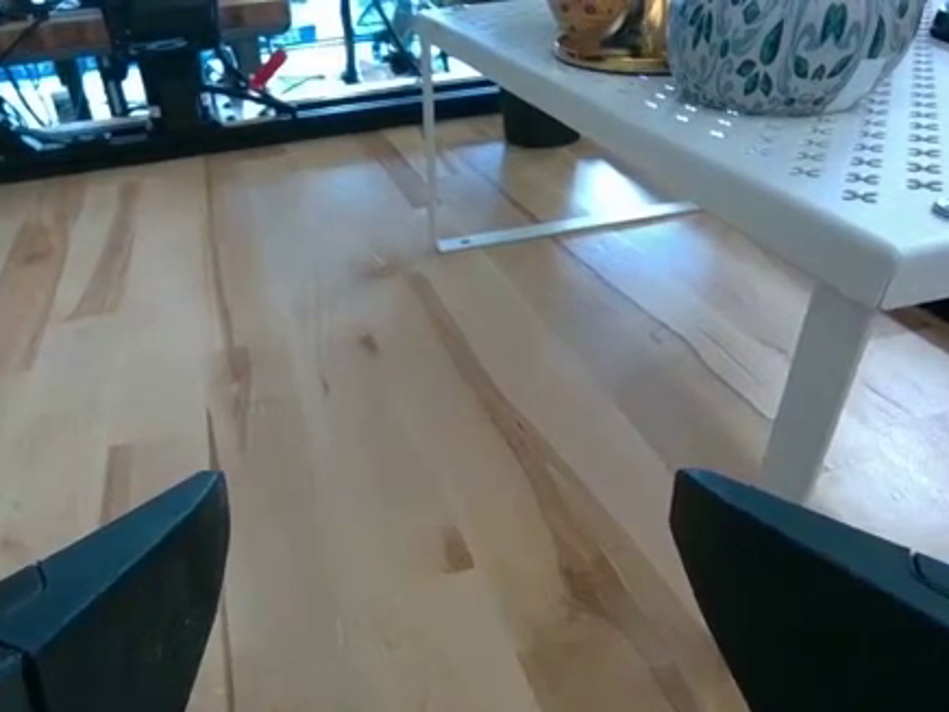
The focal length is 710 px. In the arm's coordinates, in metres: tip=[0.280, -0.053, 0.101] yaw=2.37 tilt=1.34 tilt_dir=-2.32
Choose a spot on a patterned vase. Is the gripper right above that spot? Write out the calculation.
Patterned vase: at (769, 55)
Going straight down, the gripper lands: below the image
Error right in the image ≈ 0.088 m
Error up in the image ≈ 0.118 m
Image right, in the arm's axes = (cos(yaw), sin(yaw)) = (cos(2.37), sin(2.37)) = (-0.717, 0.697)
Image up, in the arm's axes = (-sin(yaw), cos(yaw)) = (-0.697, -0.717)
Move = error right × image right + error up × image up = 0.088 × (-0.717, 0.697) + 0.118 × (-0.697, -0.717) = (-0.145, -0.023) m
Target = tip + move = (0.280, -0.053) + (-0.145, -0.023) = (0.135, -0.076) m
Length of the move = √((-0.145)² + (-0.023)²) = 0.147 m
Lined up (within 0.02 m)? 0.147 ≥ 0.02, so no
